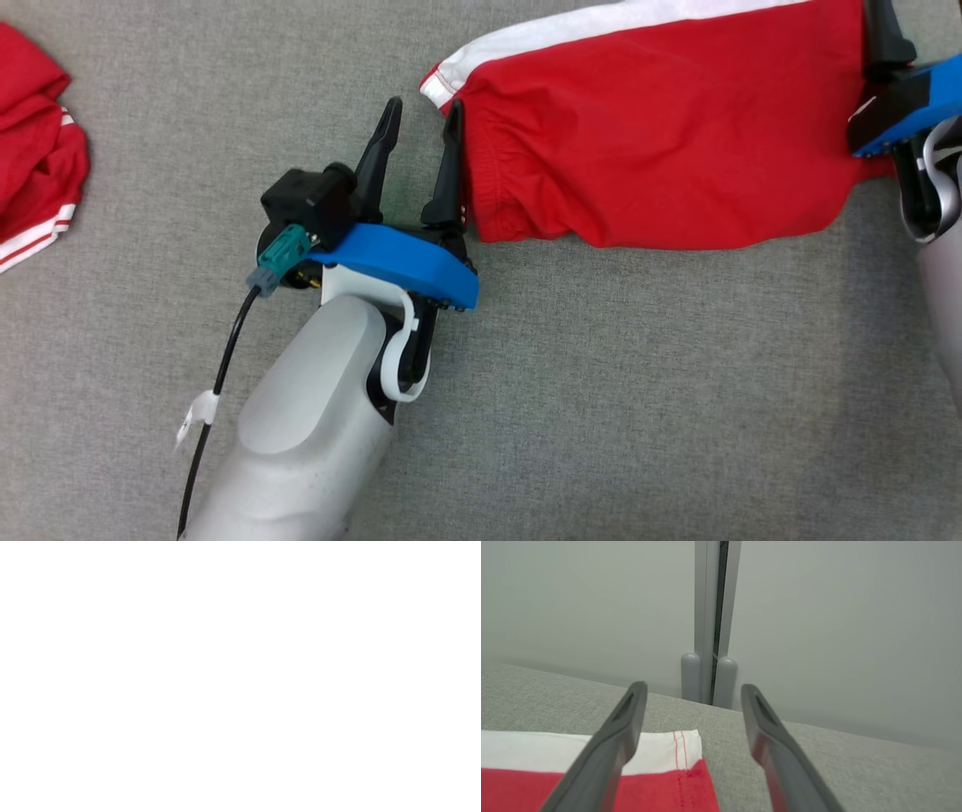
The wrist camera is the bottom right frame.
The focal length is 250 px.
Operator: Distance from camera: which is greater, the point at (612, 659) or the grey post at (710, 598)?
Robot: point at (612, 659)
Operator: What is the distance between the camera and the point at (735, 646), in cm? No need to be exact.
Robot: 44
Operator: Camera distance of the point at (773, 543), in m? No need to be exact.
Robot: 0.34
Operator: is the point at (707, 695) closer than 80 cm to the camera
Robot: Yes.
